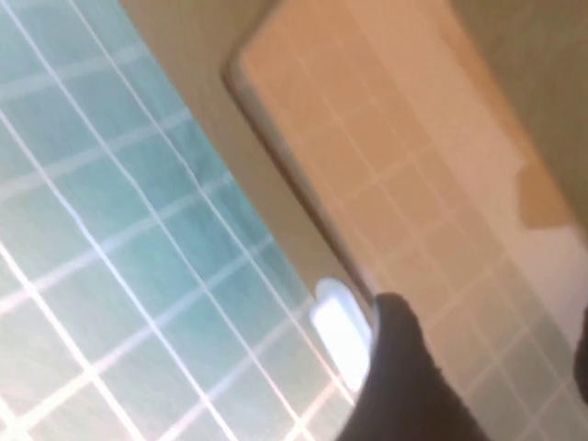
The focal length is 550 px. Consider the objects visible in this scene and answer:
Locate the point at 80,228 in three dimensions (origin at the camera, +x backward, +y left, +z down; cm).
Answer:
(-30.6, 11.3, 0.1)

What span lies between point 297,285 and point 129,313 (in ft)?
0.390

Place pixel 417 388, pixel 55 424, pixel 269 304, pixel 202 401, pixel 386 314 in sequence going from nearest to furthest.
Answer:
pixel 417 388, pixel 386 314, pixel 55 424, pixel 202 401, pixel 269 304

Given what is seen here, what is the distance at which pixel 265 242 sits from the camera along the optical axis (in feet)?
1.235

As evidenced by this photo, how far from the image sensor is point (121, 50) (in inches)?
14.61

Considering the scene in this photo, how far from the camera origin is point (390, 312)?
10.3cm

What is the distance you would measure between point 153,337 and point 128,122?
137mm

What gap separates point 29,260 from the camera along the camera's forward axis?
284mm

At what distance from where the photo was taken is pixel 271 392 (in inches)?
13.06

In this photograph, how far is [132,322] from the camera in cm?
30.1

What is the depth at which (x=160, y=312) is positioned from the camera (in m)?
0.312

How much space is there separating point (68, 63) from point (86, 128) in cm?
4.5

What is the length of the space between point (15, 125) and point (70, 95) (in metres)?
0.041

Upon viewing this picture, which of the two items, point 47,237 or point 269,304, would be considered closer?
point 47,237

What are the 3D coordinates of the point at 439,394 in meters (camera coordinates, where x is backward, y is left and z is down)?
(-0.076, -0.021, 0.023)

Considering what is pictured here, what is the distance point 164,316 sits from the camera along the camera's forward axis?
31.3cm

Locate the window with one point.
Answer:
(395,156)

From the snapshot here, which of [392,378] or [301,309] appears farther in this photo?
[301,309]
